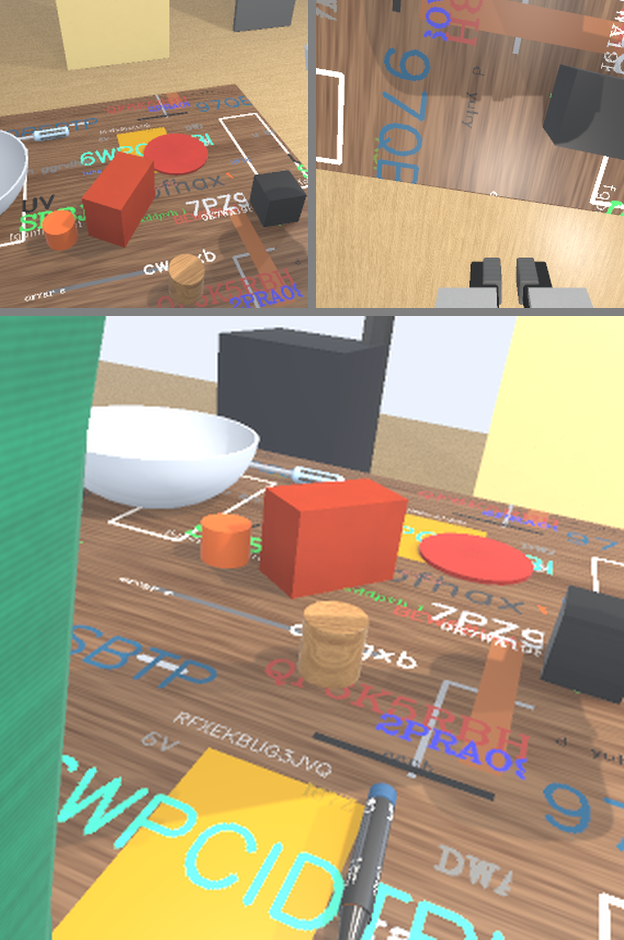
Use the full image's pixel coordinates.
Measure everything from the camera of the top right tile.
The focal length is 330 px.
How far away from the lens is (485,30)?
225 mm

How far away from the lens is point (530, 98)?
0.238m

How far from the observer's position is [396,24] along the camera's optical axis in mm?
226

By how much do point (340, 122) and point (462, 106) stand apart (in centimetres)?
9.2

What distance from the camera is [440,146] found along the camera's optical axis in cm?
25.3

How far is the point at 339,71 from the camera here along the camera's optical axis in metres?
0.239

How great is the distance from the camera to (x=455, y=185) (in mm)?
264

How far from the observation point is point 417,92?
241mm

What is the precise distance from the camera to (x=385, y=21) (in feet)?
0.742

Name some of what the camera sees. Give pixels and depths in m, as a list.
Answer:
- block [596,112]: 0.192 m

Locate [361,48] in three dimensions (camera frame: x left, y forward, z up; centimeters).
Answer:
(7.5, 23.3, 7.3)

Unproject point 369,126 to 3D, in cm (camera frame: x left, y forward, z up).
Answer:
(7.6, 25.1, 2.1)
